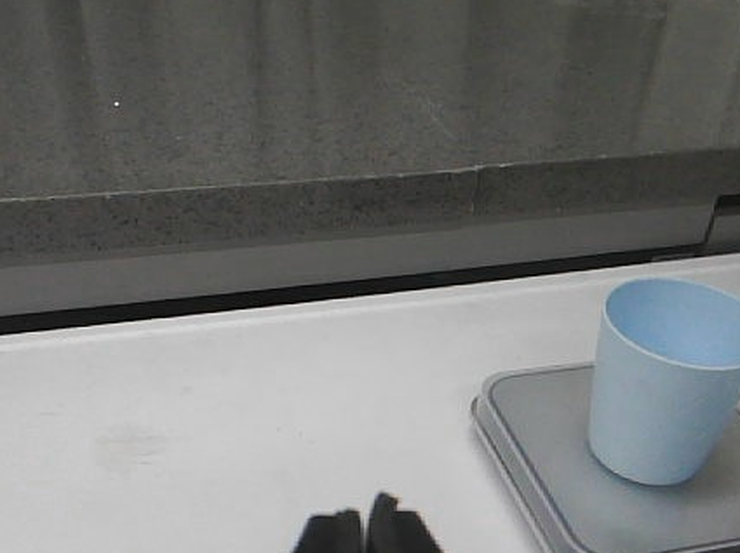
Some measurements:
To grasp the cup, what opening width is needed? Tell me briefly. 7 cm
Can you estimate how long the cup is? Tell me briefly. Maybe 10 cm.
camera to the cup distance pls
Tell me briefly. 43 cm from the camera.
